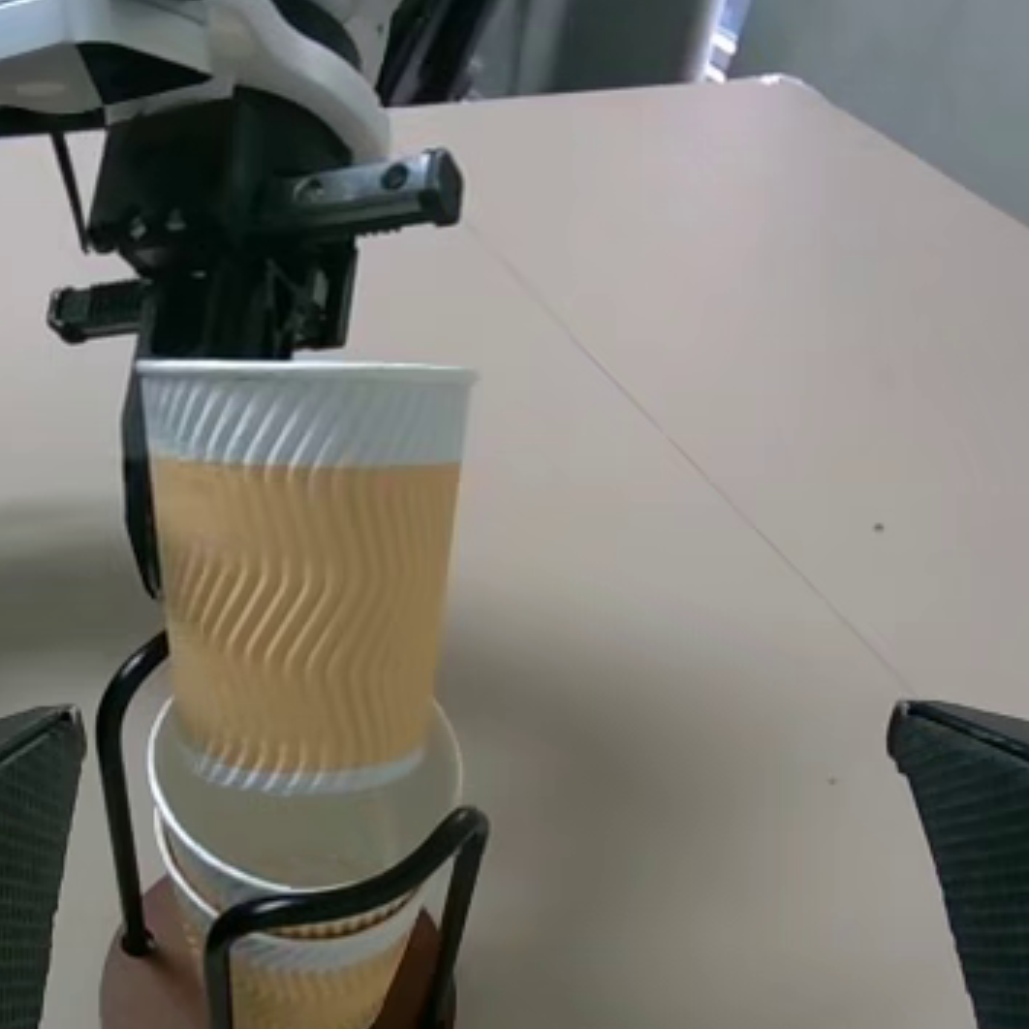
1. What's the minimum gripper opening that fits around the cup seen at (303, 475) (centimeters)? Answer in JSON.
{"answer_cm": 5.5}
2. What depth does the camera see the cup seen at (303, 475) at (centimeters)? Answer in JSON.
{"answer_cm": 20.1}
